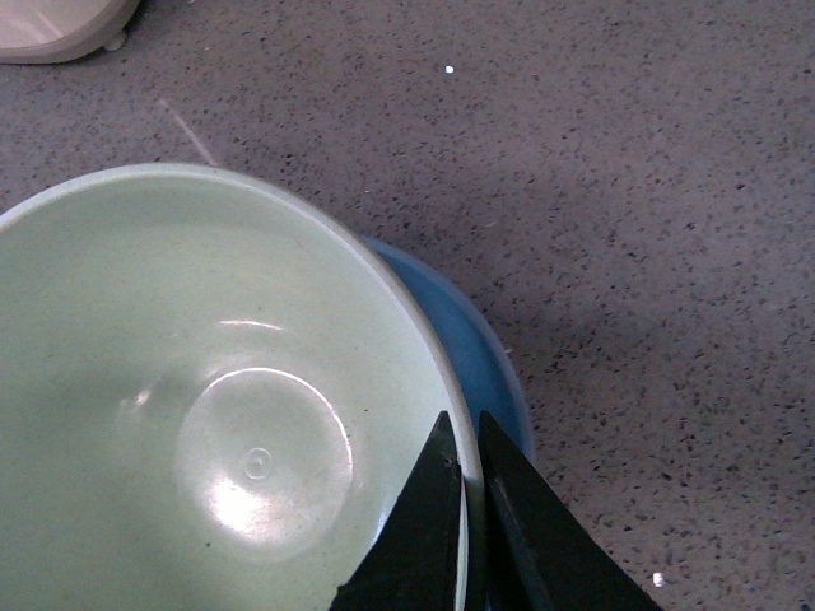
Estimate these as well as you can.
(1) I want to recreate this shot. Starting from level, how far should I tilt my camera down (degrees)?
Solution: 73°.
